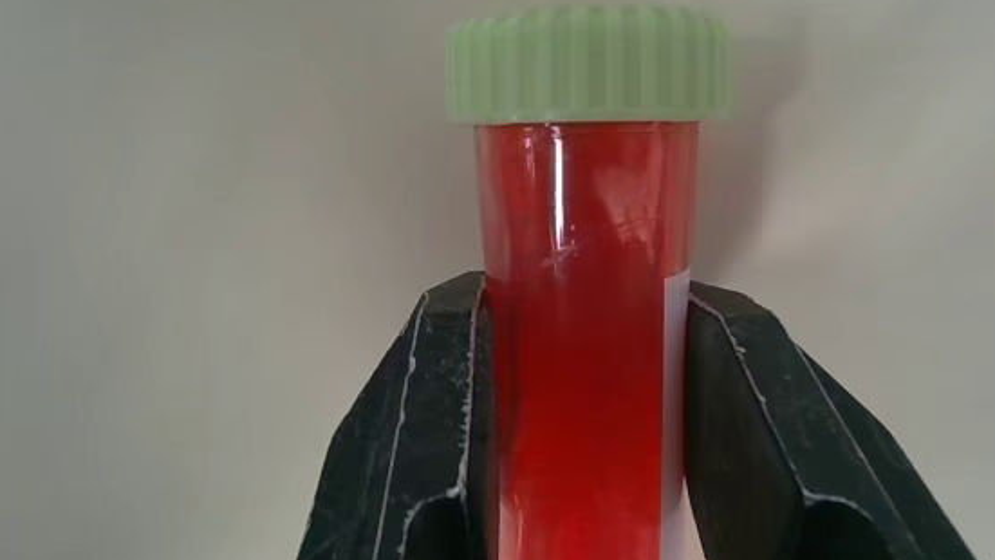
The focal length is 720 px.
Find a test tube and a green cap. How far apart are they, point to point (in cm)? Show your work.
Test tube: pixel (585, 102), depth ≈ 7.4 cm
Green cap: pixel (557, 62), depth ≈ 7.4 cm
Difference across the image ≈ 0.5 cm
Depth difference = 7.4 - 7.4 = 0.0 cm
Straight-line distance = sqrt(difference across the image^2 + depth difference^2) = sqrt(0.5^2 + 0.0^2) = 0.5 cm
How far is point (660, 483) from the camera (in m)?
0.09
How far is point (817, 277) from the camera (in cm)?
11.0
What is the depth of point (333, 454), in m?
0.06
